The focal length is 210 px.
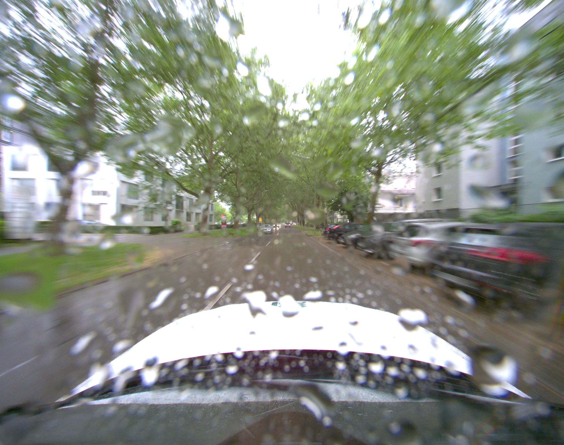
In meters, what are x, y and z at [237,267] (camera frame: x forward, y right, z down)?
(7.38, -1.68, 1.60)

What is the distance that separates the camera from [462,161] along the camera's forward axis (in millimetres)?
20049

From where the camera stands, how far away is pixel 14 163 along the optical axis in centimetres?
3003

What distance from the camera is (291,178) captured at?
4951cm

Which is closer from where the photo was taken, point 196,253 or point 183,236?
point 196,253

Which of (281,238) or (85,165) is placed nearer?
(85,165)

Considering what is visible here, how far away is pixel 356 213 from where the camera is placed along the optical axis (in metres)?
34.2

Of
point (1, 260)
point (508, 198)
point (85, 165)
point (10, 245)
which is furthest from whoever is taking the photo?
point (508, 198)

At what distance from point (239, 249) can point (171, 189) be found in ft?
64.7

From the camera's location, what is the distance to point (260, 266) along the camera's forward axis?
7.43 metres

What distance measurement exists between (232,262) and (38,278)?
5301mm

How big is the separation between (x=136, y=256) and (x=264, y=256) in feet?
18.0

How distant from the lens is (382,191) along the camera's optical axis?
3788 centimetres

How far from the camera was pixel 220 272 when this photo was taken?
260 inches

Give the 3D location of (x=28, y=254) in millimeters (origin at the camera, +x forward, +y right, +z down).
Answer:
(8236, -10060, 1299)

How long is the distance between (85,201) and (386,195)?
155 feet

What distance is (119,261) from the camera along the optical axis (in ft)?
26.5

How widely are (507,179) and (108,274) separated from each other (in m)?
29.2

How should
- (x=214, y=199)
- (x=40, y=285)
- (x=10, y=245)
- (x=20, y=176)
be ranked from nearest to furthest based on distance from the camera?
(x=40, y=285) → (x=10, y=245) → (x=20, y=176) → (x=214, y=199)

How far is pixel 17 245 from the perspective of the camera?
11274 millimetres

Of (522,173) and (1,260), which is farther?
(522,173)

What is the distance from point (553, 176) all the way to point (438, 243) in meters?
18.3

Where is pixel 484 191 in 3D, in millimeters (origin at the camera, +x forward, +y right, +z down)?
(20003, 18814, -2758)
